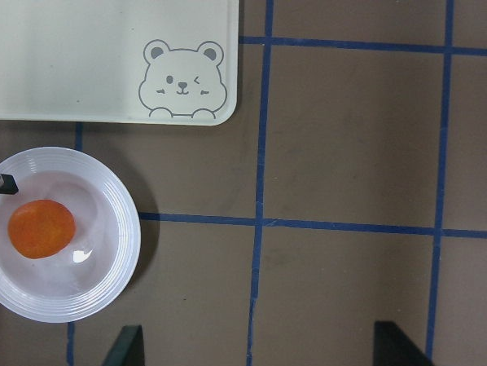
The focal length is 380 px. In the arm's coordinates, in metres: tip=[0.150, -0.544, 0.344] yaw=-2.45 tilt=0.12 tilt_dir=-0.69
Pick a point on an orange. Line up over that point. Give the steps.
Orange: at (42, 226)
Spot straight below the gripper: (244, 246)
Gap right in the picture ≈ -0.238 m
Gap up in the picture ≈ 0.034 m
Picture right, in the arm's axes = (cos(yaw), sin(yaw)) = (cos(-2.45), sin(-2.45)) = (-0.770, -0.638)
Picture up, in the arm's axes = (-sin(yaw), cos(yaw)) = (0.638, -0.770)
Move = gap right * picture right + gap up * picture up = -0.238 * (-0.770, -0.638) + 0.034 * (0.638, -0.770) = (0.205, 0.126) m
Goal = tip + move = (0.150, -0.544) + (0.205, 0.126) = (0.355, -0.418) m
Length of the move = sqrt(0.205^2 + 0.126^2) = 0.241 m
Lined up already (within 0.02 m)? 0.241 >= 0.02, so no
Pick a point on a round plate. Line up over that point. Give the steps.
Round plate: at (62, 287)
Spot straight below the gripper: (244, 246)
Gap right in the picture ≈ -0.242 m
Gap up in the picture ≈ -0.050 m
Picture right, in the arm's axes = (cos(yaw), sin(yaw)) = (cos(-2.45), sin(-2.45)) = (-0.770, -0.638)
Picture up, in the arm's axes = (-sin(yaw), cos(yaw)) = (0.638, -0.770)
Move = gap right * picture right + gap up * picture up = -0.242 * (-0.770, -0.638) + (-0.050) * (0.638, -0.770) = (0.154, 0.193) m
Goal = tip + move = (0.150, -0.544) + (0.154, 0.193) = (0.304, -0.351) m
Length of the move = sqrt(0.154^2 + 0.193^2) = 0.247 m
Lined up already (within 0.02 m)? 0.247 >= 0.02, so no
